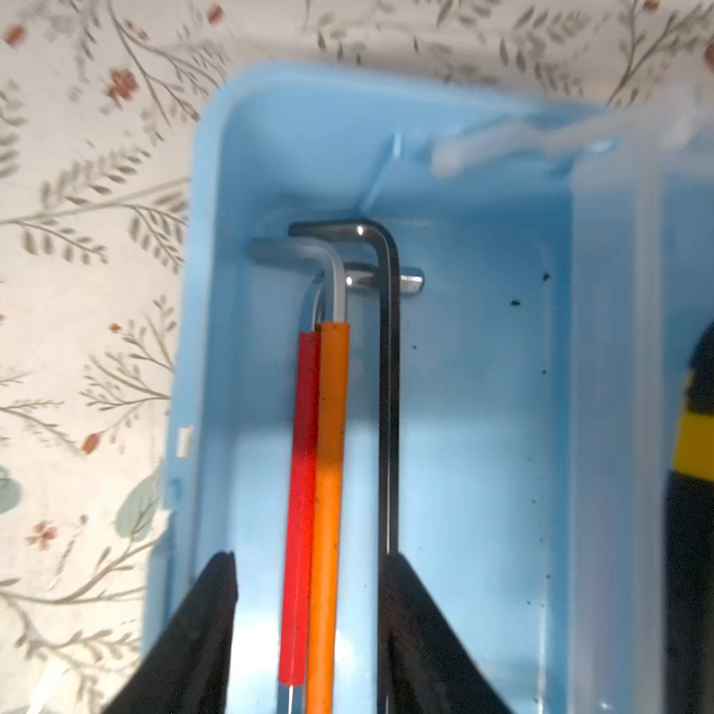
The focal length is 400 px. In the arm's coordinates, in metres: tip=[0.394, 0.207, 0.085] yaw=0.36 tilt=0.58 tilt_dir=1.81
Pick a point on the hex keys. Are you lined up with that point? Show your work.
Hex keys: at (328, 433)
Where the gripper would land: (294, 502)
Offset right in the image: about 0.013 m
Offset up in the image: about 0.026 m
Image right, in the arm's axes = (cos(yaw), sin(yaw)) = (cos(0.36), sin(0.36)) = (0.936, 0.352)
Image up, in the arm's axes = (-sin(yaw), cos(yaw)) = (-0.352, 0.936)
Move = offset right * image right + offset up * image up = 0.013 * (0.936, 0.352) + 0.026 * (-0.352, 0.936) = (0.003, 0.029) m
New position = tip + move = (0.394, 0.207) + (0.003, 0.029) = (0.397, 0.236) m
Length of the move = sqrt(0.003^2 + 0.029^2) = 0.029 m
Lined up (within 0.02 m)? 0.029 >= 0.02, so no
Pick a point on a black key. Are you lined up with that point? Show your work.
Black key: at (389, 402)
Where the gripper would land: (294, 502)
Offset right in the image: about 0.040 m
Offset up in the image: about 0.037 m
Image right, in the arm's axes = (cos(yaw), sin(yaw)) = (cos(0.36), sin(0.36)) = (0.936, 0.352)
Image up, in the arm's axes = (-sin(yaw), cos(yaw)) = (-0.352, 0.936)
Move = offset right * image right + offset up * image up = 0.040 * (0.936, 0.352) + 0.037 * (-0.352, 0.936) = (0.024, 0.049) m
New position = tip + move = (0.394, 0.207) + (0.024, 0.049) = (0.418, 0.256) m
Length of the move = sqrt(0.024^2 + 0.049^2) = 0.055 m
Lined up (within 0.02 m)? 0.055 >= 0.02, so no
